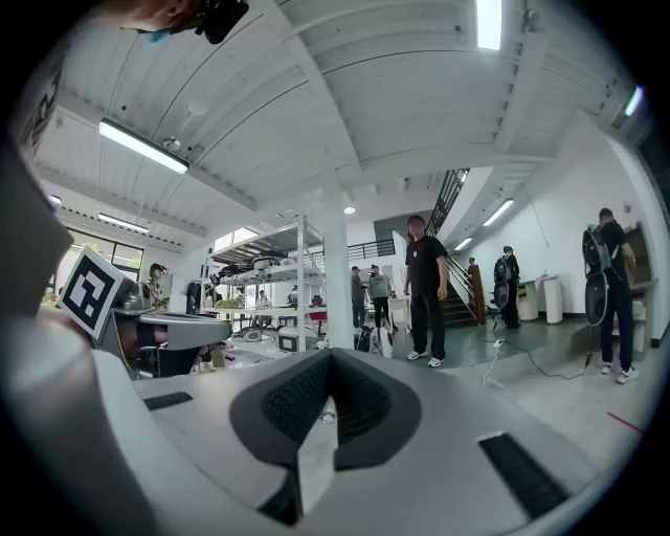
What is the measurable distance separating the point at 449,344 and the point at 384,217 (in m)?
5.930

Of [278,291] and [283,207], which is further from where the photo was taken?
[278,291]

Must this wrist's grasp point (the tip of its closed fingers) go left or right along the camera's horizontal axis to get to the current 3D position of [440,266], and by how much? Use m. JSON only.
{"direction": "right", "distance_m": 1.043}

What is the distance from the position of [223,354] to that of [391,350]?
1991 millimetres

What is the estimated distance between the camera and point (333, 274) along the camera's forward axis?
1.638 meters

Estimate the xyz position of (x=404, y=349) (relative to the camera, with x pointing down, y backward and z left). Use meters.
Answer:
(1.146, -1.966, -0.987)

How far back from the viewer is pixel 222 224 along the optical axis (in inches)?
109.22

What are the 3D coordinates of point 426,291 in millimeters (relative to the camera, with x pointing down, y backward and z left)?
(256, -1528, -979)

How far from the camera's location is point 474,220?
278.1 centimetres

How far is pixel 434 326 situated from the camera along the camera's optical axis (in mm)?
1430

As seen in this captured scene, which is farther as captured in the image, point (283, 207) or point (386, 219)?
point (386, 219)

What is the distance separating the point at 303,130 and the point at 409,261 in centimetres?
184.1

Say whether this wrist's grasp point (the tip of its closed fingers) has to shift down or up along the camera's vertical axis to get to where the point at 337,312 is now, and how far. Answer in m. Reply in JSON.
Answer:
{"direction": "down", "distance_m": 0.400}

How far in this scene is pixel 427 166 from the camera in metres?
1.524

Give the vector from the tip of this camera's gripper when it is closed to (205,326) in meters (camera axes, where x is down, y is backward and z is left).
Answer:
(0.010, -0.029, 0.130)

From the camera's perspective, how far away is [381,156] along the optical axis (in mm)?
1683

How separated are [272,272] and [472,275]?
11.329 feet

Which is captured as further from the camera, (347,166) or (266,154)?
(347,166)

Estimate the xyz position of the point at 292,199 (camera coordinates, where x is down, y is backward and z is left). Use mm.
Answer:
(-972, -2117, 593)

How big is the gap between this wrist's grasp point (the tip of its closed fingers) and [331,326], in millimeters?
1540

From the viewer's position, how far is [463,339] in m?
1.800

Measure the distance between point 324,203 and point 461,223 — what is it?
3174 millimetres

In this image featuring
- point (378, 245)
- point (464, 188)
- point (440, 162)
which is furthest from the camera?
point (378, 245)

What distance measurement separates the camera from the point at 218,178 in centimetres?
172.6

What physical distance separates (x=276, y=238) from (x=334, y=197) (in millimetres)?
835

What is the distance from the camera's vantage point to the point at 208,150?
1.267 m

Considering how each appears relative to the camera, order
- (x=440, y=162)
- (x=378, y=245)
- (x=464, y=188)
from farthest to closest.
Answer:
1. (x=378, y=245)
2. (x=464, y=188)
3. (x=440, y=162)
